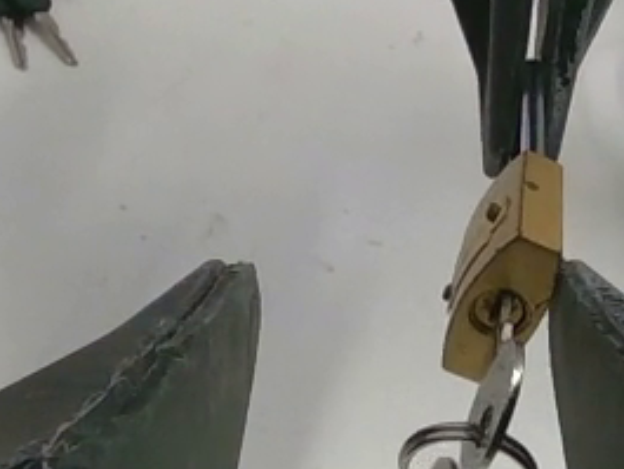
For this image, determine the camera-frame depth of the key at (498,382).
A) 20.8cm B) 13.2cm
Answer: B)
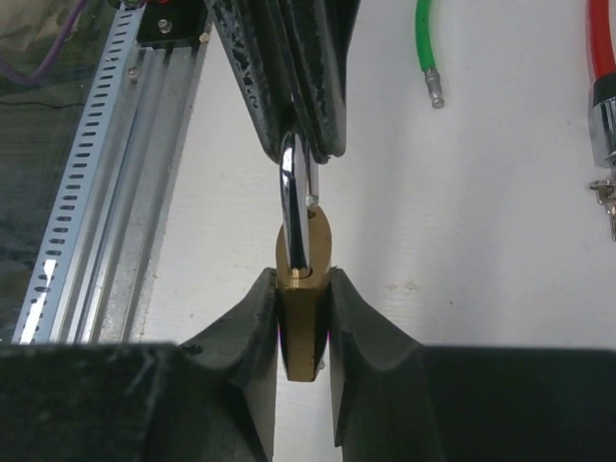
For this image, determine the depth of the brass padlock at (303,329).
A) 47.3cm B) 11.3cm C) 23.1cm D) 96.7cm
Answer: B)
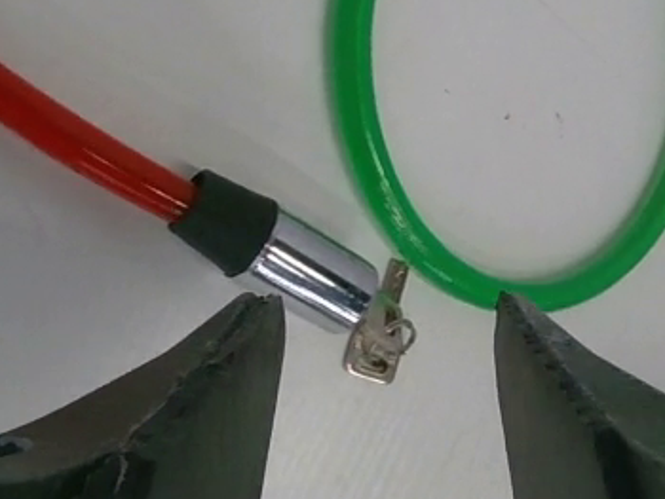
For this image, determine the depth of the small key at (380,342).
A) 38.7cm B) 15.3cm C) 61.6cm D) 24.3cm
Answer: D)
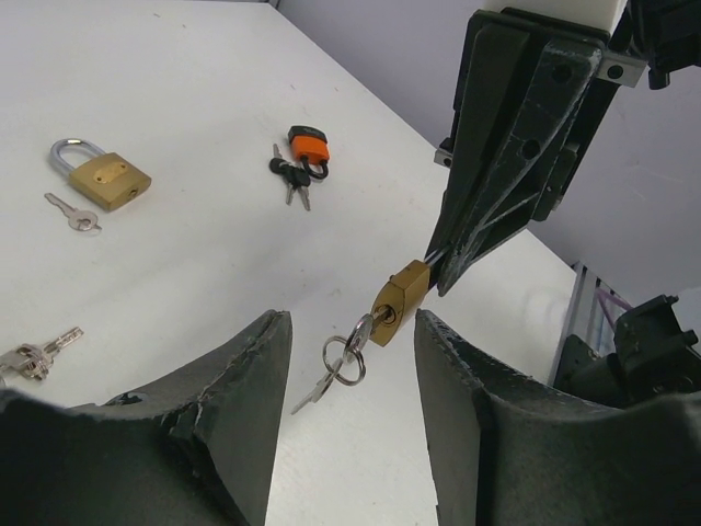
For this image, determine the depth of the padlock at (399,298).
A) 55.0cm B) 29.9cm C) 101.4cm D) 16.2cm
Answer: D)
